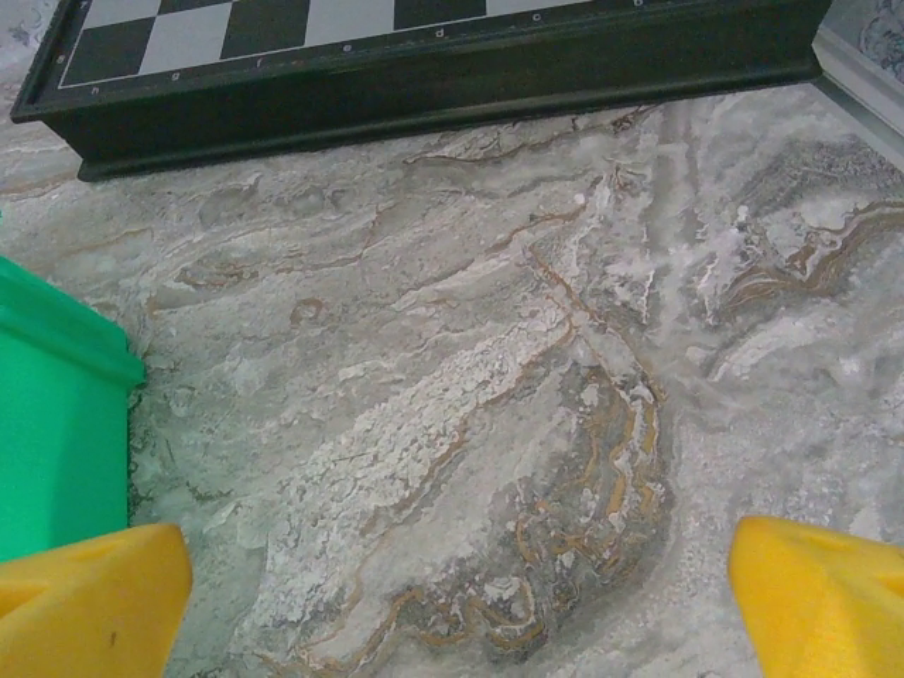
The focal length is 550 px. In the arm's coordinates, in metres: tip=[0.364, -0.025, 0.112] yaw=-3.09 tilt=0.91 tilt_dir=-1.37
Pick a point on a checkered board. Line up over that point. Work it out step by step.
Checkered board: pixel (127, 38)
Going straight down, the gripper lands at: (516, 577)
Offset right in the image ≈ -0.163 m
Offset up in the image ≈ 0.237 m
Image right, in the arm's axes = (cos(yaw), sin(yaw)) = (cos(-3.09), sin(-3.09)) = (-0.999, -0.052)
Image up, in the arm's axes = (-sin(yaw), cos(yaw)) = (0.052, -0.999)
Move = offset right × image right + offset up × image up = -0.163 × (-0.999, -0.052) + 0.237 × (0.052, -0.999) = (0.175, -0.228) m
New position = tip + move = (0.364, -0.025) + (0.175, -0.228) = (0.539, -0.253) m
Length of the move = √(0.175² + (-0.228)²) = 0.287 m
Lined up to begin with (within 0.02 m)? 0.287 ≥ 0.02, so no
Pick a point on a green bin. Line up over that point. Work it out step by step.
Green bin: pixel (71, 373)
Going straight down, the gripper lands at: (516, 577)
Offset right in the image ≈ -0.150 m
Offset up in the image ≈ 0.068 m
Image right, in the arm's axes = (cos(yaw), sin(yaw)) = (cos(-3.09), sin(-3.09)) = (-0.999, -0.052)
Image up, in the arm's axes = (-sin(yaw), cos(yaw)) = (0.052, -0.999)
Move = offset right × image right + offset up × image up = -0.150 × (-0.999, -0.052) + 0.068 × (0.052, -0.999) = (0.153, -0.060) m
New position = tip + move = (0.364, -0.025) + (0.153, -0.060) = (0.517, -0.085) m
Length of the move = √(0.153² + (-0.060)²) = 0.164 m
Lined up to begin with (within 0.02 m)? 0.164 ≥ 0.02, so no
